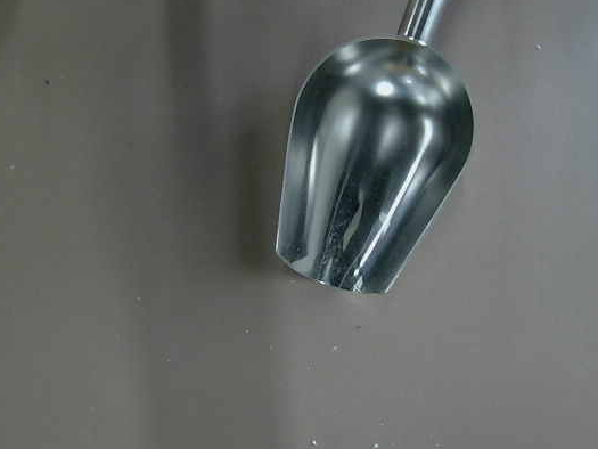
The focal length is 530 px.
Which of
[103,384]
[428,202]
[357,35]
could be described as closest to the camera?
[428,202]

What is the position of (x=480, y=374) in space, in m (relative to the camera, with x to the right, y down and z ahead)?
(0.114, 0.094, 0.326)

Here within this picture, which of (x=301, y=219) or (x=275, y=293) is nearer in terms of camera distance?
(x=301, y=219)

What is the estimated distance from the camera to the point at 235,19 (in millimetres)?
326

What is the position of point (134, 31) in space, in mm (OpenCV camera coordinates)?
(-101, -119, 328)

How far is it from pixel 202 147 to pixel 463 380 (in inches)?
8.65

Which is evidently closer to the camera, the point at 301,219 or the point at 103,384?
the point at 301,219

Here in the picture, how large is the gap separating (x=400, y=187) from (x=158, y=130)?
0.155 meters

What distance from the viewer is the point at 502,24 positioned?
312 mm

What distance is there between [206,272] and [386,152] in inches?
5.38

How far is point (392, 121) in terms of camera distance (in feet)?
0.948

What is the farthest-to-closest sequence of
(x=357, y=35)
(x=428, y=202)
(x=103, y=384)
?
(x=103, y=384)
(x=357, y=35)
(x=428, y=202)

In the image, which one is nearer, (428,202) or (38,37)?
(428,202)

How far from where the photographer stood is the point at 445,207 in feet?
1.055

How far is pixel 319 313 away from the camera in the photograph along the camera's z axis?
1.093 feet

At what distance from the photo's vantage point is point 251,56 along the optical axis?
327 millimetres

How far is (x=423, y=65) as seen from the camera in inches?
10.90

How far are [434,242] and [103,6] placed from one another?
25.0cm

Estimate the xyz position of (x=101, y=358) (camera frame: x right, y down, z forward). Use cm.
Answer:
(-12.8, 8.7, 34.7)

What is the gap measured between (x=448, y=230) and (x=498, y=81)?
0.310 ft

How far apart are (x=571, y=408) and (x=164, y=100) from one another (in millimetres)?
319

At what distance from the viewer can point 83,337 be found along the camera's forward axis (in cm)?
34.7

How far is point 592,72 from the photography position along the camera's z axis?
12.15 inches
